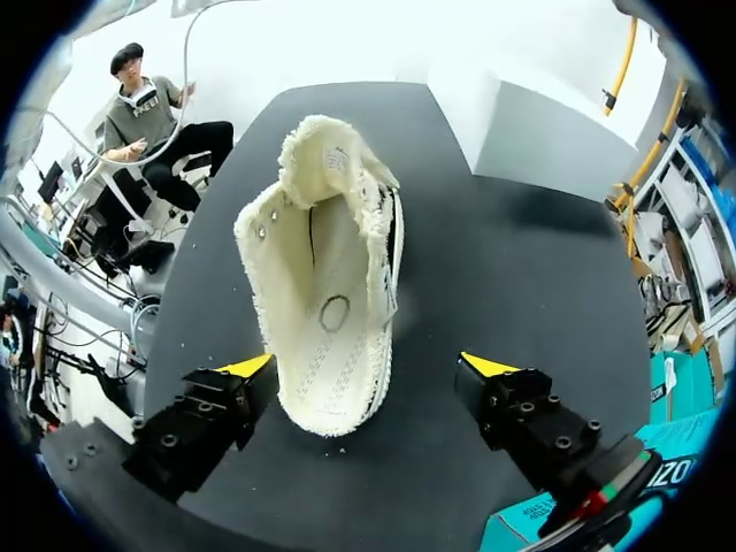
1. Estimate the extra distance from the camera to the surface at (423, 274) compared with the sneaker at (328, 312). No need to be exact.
3 centimetres
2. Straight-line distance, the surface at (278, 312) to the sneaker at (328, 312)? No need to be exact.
5 centimetres
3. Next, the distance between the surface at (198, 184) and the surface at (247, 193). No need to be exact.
165 centimetres
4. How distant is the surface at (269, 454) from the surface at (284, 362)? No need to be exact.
9 centimetres
